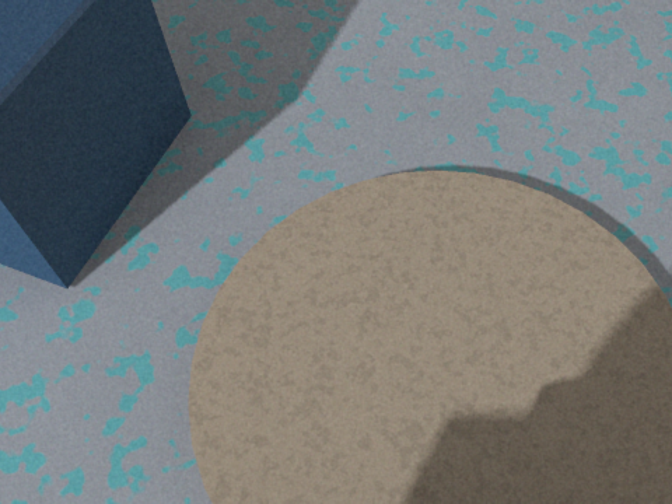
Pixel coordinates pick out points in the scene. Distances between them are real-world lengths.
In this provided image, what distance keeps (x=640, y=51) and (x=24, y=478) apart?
0.156 m

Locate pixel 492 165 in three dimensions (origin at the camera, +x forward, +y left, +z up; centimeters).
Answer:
(15.9, -3.3, 1.8)

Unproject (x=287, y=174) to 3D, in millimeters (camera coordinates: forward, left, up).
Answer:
(162, 10, 17)

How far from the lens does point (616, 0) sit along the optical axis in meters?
0.184

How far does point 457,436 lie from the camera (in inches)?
4.88

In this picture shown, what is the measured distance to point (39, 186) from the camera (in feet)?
0.437

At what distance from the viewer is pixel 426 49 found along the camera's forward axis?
18.0cm

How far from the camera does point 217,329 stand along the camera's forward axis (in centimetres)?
13.8

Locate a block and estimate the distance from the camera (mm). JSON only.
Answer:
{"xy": [45, 125], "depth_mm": 130}

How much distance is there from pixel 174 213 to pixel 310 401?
0.174 feet

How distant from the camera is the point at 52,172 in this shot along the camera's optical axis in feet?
0.443

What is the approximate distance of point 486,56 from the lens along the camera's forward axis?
177mm

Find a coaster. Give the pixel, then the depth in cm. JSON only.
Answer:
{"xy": [443, 356], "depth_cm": 13.2}

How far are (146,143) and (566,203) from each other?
0.086 meters

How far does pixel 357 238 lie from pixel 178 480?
0.178 ft

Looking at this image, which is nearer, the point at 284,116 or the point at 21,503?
the point at 21,503

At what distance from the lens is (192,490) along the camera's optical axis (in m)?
0.127

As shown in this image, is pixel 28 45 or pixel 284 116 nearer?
pixel 28 45
